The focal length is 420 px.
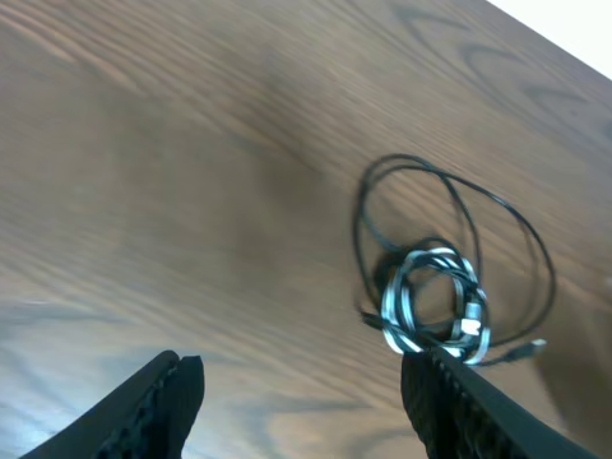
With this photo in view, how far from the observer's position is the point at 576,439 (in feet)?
1.393

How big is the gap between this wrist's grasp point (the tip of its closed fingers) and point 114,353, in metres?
0.264

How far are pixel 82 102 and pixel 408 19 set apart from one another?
14.54 inches

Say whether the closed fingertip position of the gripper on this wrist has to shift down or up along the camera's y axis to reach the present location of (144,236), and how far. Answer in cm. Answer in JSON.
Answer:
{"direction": "up", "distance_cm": 2.8}

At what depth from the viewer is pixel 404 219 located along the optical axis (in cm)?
42.0

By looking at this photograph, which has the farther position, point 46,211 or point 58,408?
point 46,211

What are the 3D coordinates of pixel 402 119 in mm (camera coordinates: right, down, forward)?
(104, -120, 450)

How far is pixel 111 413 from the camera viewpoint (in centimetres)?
6.5

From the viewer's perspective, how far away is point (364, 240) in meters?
0.400

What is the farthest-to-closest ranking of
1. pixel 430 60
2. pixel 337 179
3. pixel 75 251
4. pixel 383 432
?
pixel 430 60, pixel 337 179, pixel 383 432, pixel 75 251

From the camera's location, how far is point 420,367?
93 mm

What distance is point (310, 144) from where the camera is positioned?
40.7 cm

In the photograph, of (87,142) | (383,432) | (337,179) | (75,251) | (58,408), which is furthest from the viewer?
(337,179)

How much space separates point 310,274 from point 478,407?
1.018ft

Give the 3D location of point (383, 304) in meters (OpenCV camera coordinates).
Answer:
(0.070, 0.068, 0.379)

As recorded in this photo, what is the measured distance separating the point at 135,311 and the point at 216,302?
0.062 metres

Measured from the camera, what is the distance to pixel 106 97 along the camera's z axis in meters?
0.353

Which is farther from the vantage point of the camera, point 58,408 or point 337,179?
point 337,179

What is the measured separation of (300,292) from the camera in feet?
1.206

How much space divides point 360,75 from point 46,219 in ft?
1.082

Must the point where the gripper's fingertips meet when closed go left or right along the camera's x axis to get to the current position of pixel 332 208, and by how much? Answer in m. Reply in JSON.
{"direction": "right", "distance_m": 0.027}

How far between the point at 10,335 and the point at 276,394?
202 mm

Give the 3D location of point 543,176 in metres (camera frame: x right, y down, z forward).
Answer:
(0.287, -0.064, 0.500)

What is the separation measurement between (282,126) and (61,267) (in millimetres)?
226

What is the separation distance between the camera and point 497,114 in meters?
0.499

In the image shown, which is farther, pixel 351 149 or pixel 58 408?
pixel 351 149

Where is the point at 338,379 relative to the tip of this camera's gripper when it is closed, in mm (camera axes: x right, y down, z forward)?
(30, 97, 265)
